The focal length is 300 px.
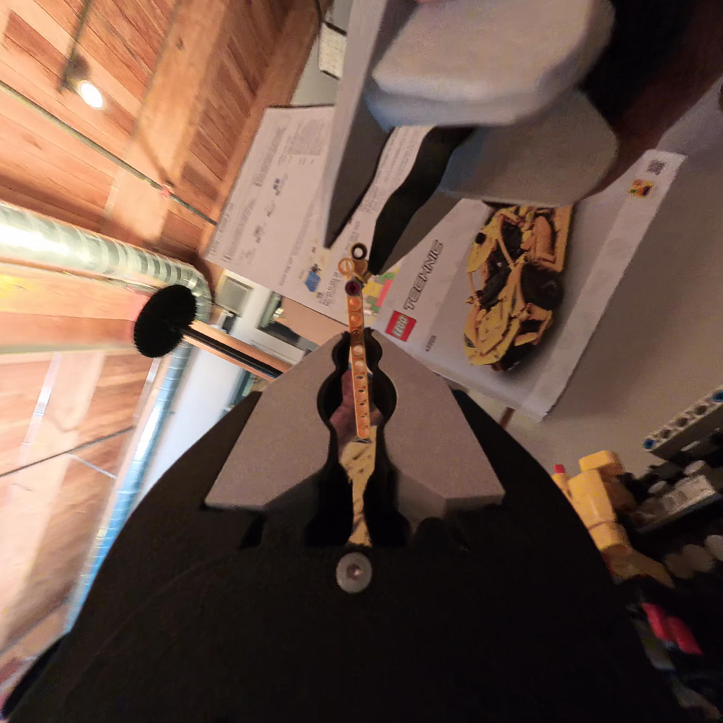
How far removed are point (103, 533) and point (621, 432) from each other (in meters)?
4.590

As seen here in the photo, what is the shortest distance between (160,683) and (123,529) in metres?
0.030

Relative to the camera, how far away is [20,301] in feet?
5.847

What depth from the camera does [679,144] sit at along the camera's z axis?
11.30 inches

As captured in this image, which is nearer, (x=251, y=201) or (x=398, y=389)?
(x=398, y=389)

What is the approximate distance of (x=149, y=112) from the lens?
8.145 ft

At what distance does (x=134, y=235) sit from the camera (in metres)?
2.582

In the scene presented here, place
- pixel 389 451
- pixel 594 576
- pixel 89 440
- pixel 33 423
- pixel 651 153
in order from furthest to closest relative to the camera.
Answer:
1. pixel 89 440
2. pixel 33 423
3. pixel 651 153
4. pixel 389 451
5. pixel 594 576

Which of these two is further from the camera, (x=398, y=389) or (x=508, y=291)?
(x=508, y=291)

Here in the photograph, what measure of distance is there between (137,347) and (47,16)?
84.33 inches

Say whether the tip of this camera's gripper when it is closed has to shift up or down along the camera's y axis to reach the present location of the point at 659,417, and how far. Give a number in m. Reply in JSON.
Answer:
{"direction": "down", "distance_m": 0.049}

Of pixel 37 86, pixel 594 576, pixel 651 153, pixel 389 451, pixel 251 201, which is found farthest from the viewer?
pixel 37 86

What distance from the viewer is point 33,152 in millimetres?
1970

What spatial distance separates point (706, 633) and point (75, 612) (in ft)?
17.514

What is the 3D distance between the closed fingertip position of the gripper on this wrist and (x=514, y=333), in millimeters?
202

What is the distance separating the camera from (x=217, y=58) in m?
2.518

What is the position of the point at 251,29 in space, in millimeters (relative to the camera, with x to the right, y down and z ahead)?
(-1120, -3384, 3096)

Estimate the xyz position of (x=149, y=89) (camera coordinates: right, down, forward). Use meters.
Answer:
(-1.723, -2.209, 2.463)

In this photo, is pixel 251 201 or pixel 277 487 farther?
pixel 251 201

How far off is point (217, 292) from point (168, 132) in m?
1.732

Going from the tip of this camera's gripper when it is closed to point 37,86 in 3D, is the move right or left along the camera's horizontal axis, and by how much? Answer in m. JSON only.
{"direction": "left", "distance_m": 1.996}

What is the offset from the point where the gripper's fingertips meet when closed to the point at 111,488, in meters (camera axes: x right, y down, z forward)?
(-3.515, 1.802, 4.115)

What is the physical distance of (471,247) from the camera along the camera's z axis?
30.0cm

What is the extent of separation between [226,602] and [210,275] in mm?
4424

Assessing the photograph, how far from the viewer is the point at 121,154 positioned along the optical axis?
8.221 ft

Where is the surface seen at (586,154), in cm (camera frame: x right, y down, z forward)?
(6.4, -5.9, 8.7)

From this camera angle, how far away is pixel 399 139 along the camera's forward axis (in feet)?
1.264
